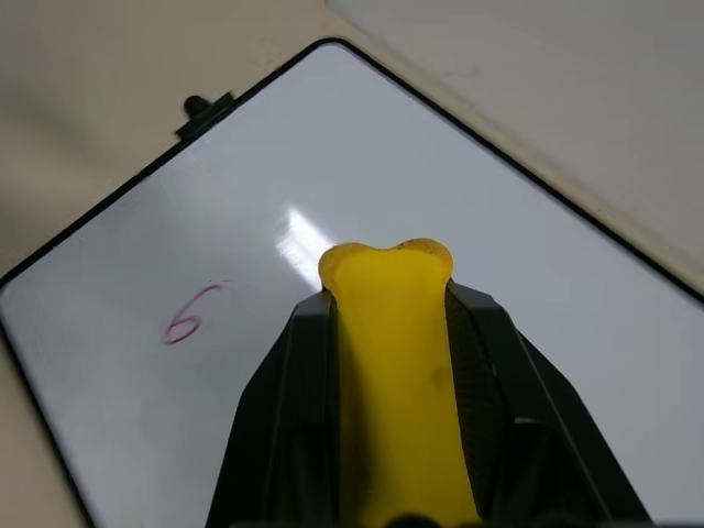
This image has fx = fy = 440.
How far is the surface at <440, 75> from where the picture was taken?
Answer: 18.8 cm
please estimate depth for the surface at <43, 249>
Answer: 17.0 cm
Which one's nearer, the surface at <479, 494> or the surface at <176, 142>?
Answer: The surface at <479, 494>
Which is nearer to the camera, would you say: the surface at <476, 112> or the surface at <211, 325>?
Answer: The surface at <211, 325>
